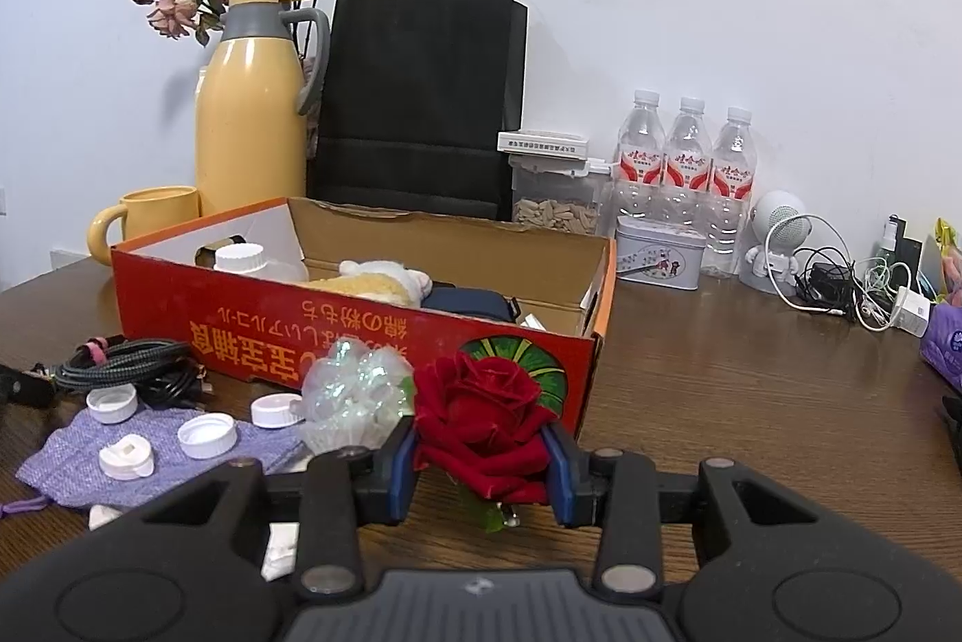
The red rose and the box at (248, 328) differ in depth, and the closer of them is the red rose.
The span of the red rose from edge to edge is 3.3 centimetres.
